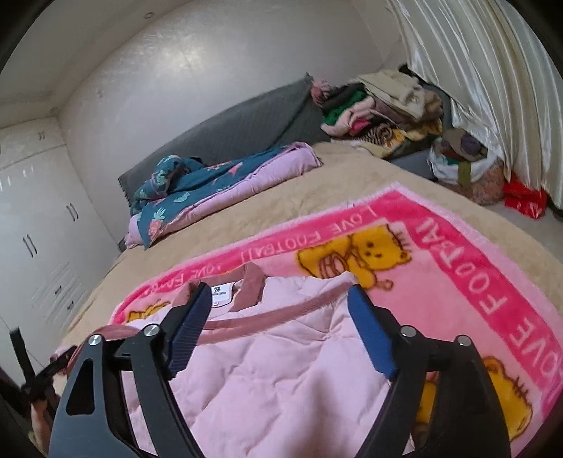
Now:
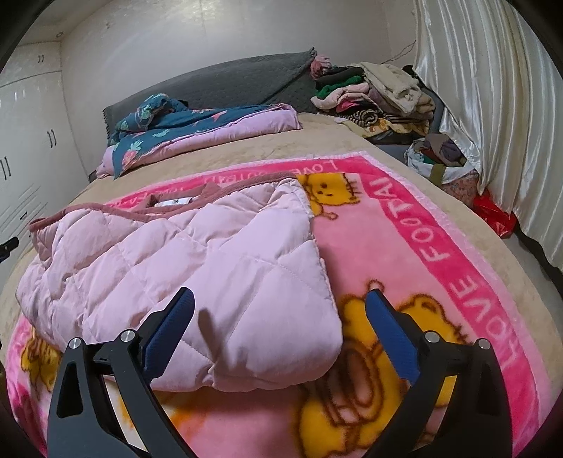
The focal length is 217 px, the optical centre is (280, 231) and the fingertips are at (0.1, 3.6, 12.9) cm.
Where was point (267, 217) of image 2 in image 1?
[334, 354]
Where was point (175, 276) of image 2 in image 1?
[257, 431]
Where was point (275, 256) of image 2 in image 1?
[356, 419]
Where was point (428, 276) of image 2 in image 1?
[489, 332]
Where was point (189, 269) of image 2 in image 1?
[268, 424]
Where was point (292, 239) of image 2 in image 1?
[370, 397]
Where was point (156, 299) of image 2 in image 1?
[243, 452]
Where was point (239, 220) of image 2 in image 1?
[305, 359]
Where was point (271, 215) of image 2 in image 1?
[339, 353]
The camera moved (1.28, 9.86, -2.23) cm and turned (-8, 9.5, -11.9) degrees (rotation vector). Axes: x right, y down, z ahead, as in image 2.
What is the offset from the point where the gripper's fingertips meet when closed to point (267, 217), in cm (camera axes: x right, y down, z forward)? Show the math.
In image 1: (334, 354)
Lens distortion: too large to triangulate
Depth ≈ 18.7 cm
Right of the camera = (x − centre x) × depth / focal length = (267 − 280) × 18.7 / 217 = -1.1 cm
Down from the camera = (y − centre y) × depth / focal length = (217 − 231) × 18.7 / 217 = -1.2 cm
From the fingertips = (right, down, depth) − fingertips = (-1.1, -1.2, 18.7) − (0.1, 3.6, 12.9) = (-1.2, -4.8, 5.8) cm
Between the fingers? no
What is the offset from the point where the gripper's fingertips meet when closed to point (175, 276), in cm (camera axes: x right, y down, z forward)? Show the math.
In image 1: (257, 431)
Lens distortion: too large to triangulate
Depth ≈ 15.7 cm
Right of the camera ≈ -8.4 cm
Down from the camera ≈ 3.6 cm
From the fingertips = (right, down, depth) − fingertips = (-8.4, 3.6, 15.7) − (0.1, 3.6, 12.9) = (-8.5, 0.0, 2.8) cm
Between the fingers? no
